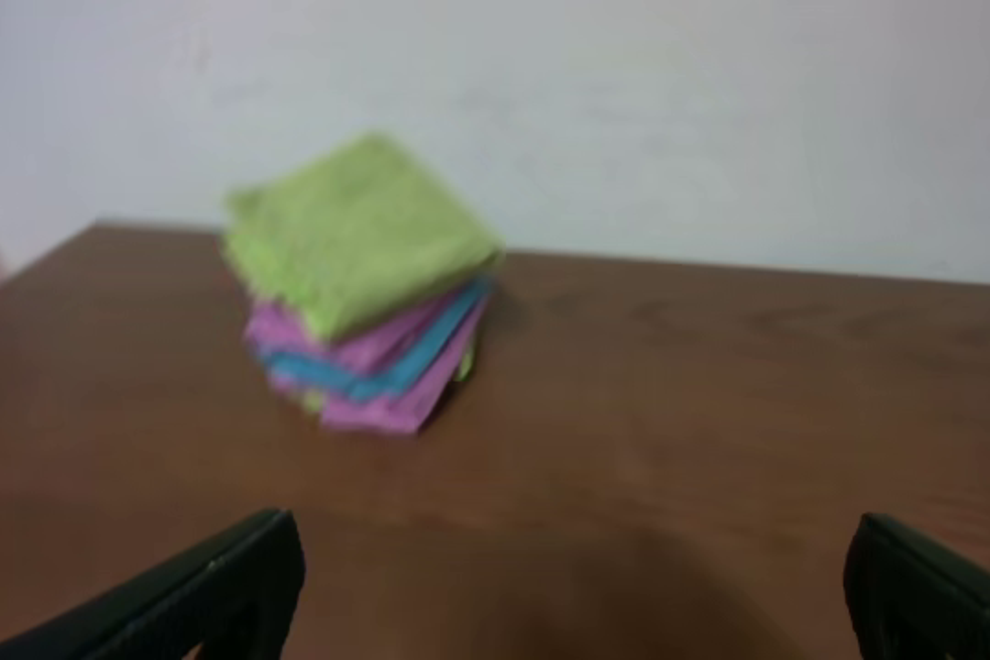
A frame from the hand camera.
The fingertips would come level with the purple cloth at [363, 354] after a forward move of 26.0 centimeters.
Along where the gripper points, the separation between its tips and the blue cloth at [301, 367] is 27.4 centimeters.
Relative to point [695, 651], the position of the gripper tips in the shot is higher.
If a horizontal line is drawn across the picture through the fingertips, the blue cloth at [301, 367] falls above it.
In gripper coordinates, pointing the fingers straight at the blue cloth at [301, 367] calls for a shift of 17.9 centimeters left and 12.4 centimeters down.
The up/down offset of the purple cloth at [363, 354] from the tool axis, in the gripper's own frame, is 10.6 centimeters down.
